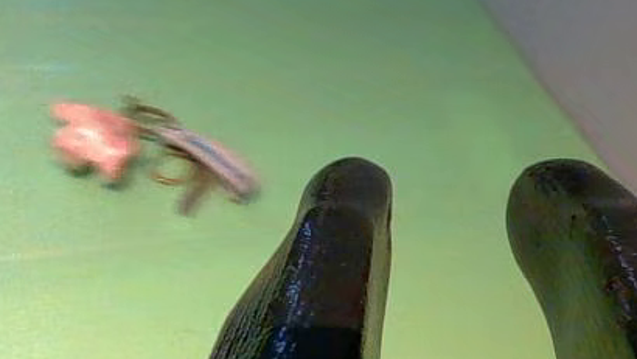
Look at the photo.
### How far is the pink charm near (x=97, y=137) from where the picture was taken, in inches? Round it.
12in.

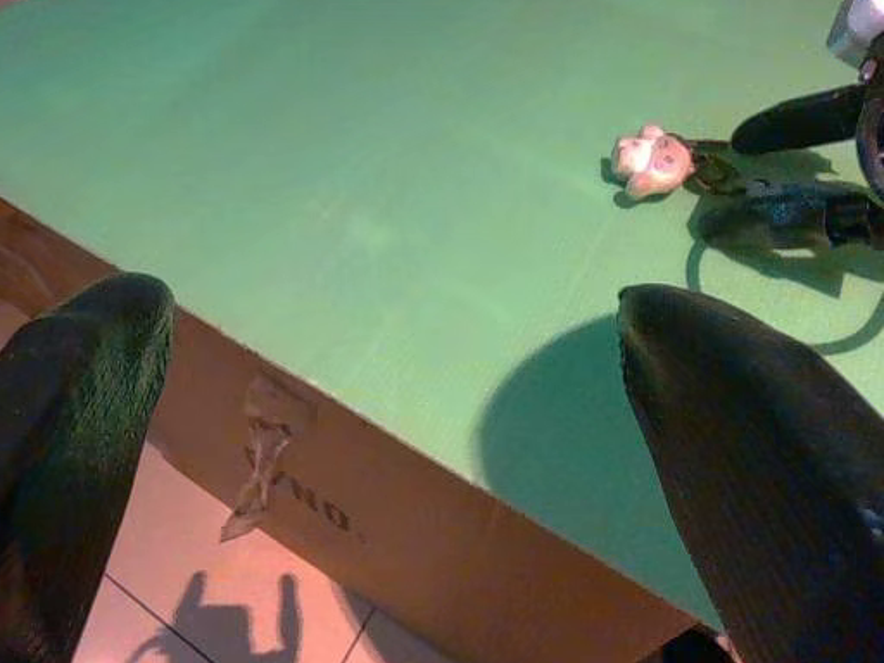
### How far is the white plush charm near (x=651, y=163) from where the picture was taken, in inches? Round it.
14in.

